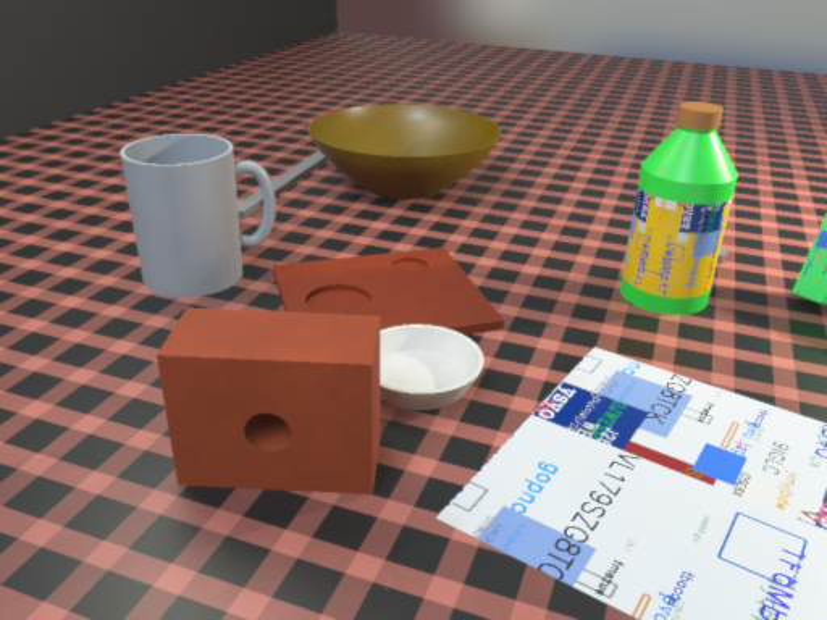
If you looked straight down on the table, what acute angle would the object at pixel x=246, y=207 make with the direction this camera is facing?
18°
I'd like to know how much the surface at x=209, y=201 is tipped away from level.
89°
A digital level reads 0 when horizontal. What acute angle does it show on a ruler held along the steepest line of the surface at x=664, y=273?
90°
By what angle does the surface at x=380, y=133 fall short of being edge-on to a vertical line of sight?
42°
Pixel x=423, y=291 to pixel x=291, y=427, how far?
235 mm
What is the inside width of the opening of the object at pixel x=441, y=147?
201 mm
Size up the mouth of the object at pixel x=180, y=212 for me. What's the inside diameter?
78 mm
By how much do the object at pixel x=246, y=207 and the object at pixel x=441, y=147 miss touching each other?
42 mm
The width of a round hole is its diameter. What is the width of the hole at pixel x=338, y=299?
51 mm
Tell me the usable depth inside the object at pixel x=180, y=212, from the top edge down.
102 mm
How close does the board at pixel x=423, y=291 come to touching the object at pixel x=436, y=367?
12 mm
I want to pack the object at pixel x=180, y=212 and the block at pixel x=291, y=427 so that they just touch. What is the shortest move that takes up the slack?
174 mm
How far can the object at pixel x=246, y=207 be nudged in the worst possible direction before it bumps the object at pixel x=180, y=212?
86 mm
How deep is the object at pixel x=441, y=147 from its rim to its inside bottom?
63 mm
